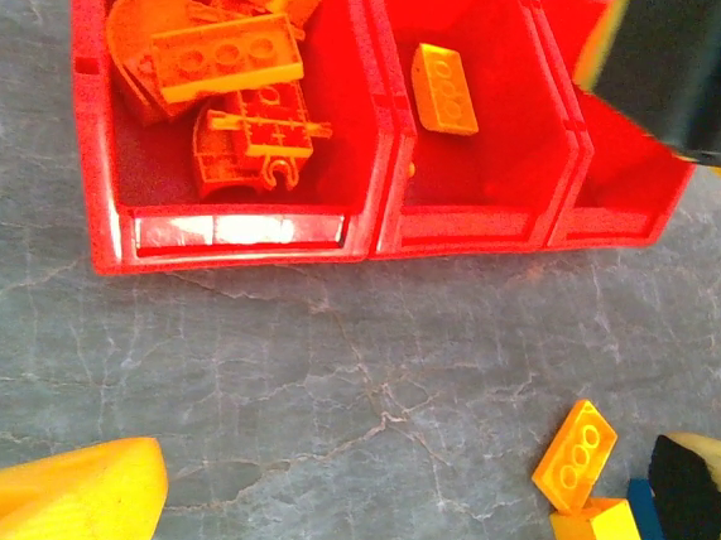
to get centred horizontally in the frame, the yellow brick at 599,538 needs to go left.
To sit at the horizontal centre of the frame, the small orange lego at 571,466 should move left.
